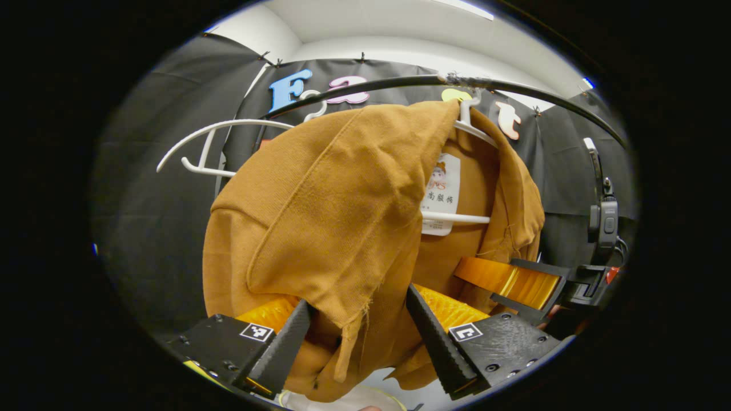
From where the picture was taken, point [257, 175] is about 10.2 centimeters away.
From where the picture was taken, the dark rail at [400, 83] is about 15.9 centimeters away.
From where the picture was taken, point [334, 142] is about 9.7 centimeters away.
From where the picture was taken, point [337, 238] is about 10.0 centimeters away.
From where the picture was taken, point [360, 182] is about 9.7 centimeters away.
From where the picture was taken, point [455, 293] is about 15.8 centimeters away.
